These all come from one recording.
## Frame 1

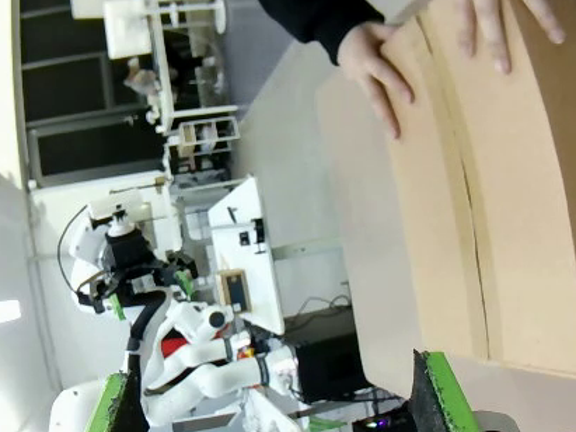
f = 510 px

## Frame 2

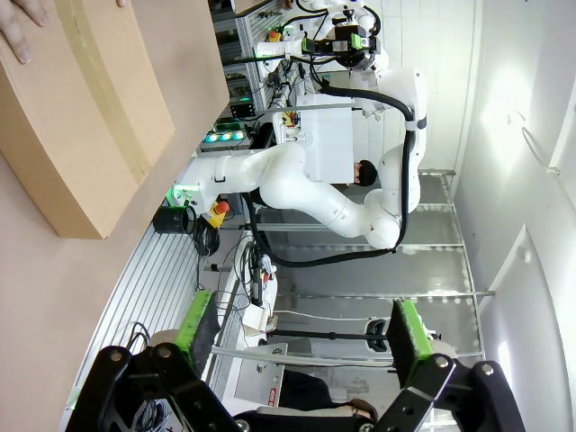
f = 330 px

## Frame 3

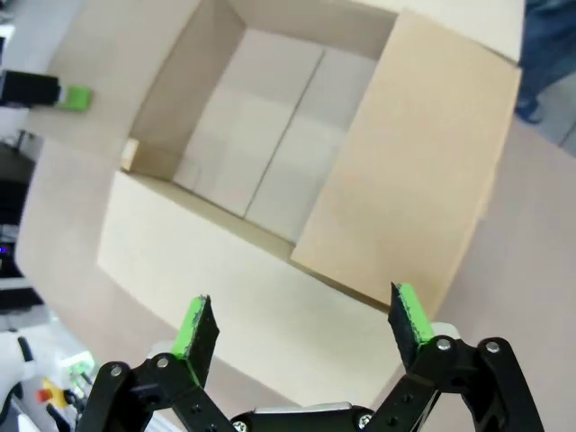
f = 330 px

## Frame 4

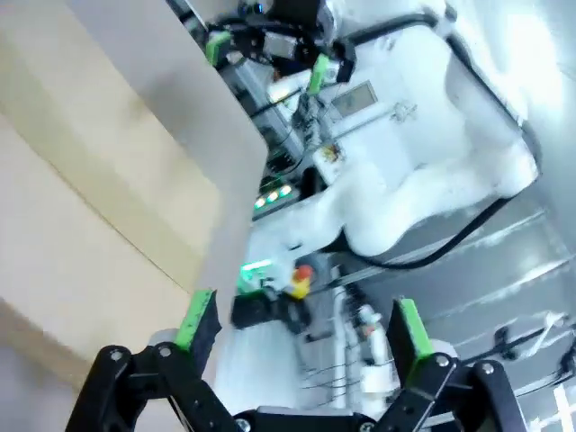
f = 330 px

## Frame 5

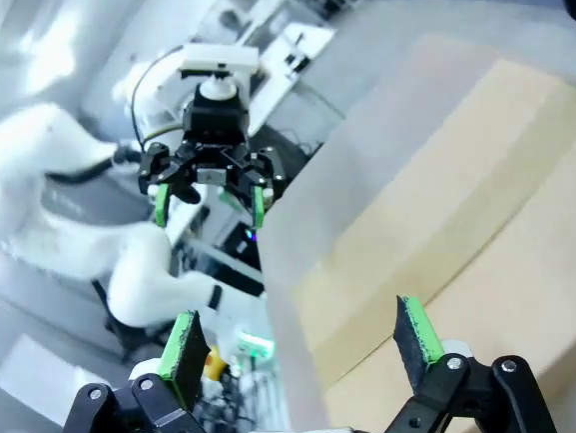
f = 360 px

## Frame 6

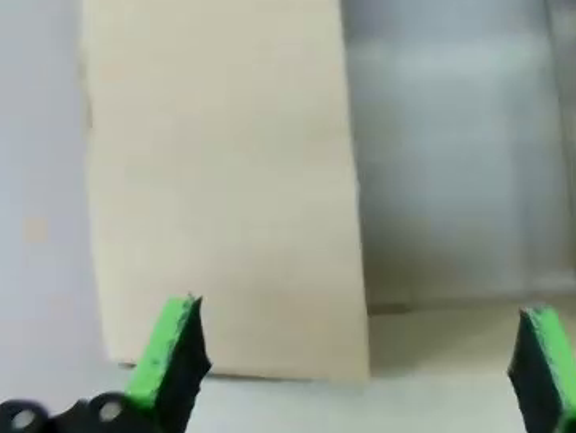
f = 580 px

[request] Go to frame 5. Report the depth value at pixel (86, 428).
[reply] 0.07 m
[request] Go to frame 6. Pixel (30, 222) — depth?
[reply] 0.35 m
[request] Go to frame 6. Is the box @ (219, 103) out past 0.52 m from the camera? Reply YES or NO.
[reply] NO
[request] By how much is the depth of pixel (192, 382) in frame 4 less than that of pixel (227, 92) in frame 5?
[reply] 0.31 m
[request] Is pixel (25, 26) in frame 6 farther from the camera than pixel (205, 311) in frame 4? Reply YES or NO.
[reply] YES
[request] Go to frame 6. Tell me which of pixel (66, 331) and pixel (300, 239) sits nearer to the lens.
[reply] Pixel (300, 239)
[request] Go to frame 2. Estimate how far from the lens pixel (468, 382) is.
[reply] 0.09 m
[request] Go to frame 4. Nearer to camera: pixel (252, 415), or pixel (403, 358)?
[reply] Pixel (252, 415)
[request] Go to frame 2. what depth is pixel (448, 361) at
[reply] 0.09 m
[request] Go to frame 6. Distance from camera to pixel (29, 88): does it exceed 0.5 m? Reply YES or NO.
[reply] NO
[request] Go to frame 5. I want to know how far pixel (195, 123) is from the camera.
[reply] 0.39 m
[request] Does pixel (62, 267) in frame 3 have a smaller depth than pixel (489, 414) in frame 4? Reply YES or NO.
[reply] NO
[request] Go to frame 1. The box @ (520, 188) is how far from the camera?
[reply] 0.39 m
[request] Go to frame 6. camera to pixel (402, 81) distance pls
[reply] 0.32 m
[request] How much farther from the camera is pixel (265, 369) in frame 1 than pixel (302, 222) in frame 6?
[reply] 1.85 m
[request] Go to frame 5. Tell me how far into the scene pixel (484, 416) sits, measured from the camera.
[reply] 0.09 m
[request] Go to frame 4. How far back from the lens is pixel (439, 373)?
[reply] 0.09 m
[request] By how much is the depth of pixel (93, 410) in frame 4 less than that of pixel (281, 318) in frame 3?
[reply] 0.21 m
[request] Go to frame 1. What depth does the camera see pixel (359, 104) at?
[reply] 0.88 m
